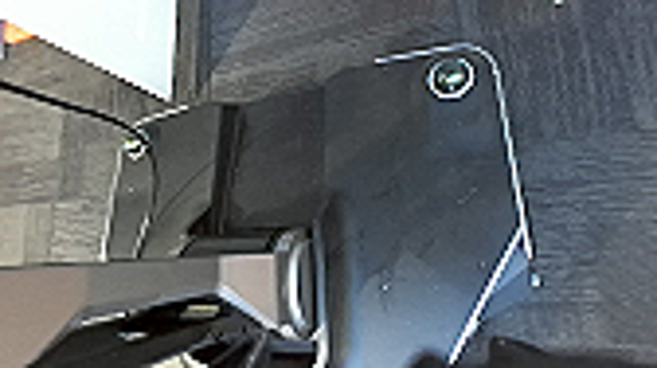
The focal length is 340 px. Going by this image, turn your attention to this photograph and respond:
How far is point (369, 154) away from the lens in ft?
1.481

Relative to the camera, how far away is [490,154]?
394 mm

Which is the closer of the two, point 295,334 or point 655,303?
point 295,334

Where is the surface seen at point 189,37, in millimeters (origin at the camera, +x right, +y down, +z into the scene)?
(-376, -435, 987)

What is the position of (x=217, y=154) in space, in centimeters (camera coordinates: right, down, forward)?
(-16.6, -5.3, 55.3)

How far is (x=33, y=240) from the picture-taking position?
112.1 centimetres

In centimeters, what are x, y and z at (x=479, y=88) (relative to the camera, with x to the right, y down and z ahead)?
(19.6, -12.1, 41.7)

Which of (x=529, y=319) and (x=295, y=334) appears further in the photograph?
(x=529, y=319)

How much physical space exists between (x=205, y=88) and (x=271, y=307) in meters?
0.766

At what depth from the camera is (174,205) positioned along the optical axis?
0.555 m

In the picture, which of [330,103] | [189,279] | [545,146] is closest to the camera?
[189,279]

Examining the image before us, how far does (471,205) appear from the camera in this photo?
38.8cm

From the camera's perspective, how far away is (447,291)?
376 millimetres

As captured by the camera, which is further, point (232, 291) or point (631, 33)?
point (631, 33)

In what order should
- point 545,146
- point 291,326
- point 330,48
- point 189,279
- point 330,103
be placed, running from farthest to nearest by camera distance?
1. point 330,48
2. point 545,146
3. point 330,103
4. point 291,326
5. point 189,279

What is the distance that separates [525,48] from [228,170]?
61.0 cm

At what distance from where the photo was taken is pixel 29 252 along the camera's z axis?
112.0cm

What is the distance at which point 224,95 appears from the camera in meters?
0.911

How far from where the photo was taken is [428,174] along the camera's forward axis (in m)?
0.415

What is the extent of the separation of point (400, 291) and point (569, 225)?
0.401 m

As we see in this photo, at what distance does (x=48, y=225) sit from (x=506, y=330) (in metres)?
1.315

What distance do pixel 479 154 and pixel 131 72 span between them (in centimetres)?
82.4

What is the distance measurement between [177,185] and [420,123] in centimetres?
39.2
